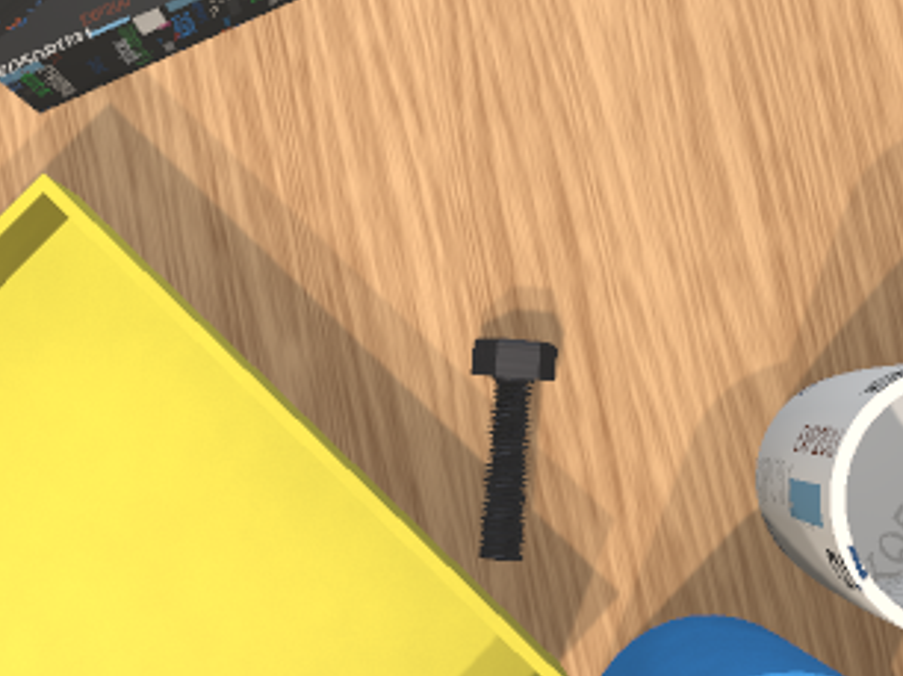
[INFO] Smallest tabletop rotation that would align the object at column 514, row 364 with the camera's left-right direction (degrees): 86°
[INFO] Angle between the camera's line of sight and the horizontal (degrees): 87°
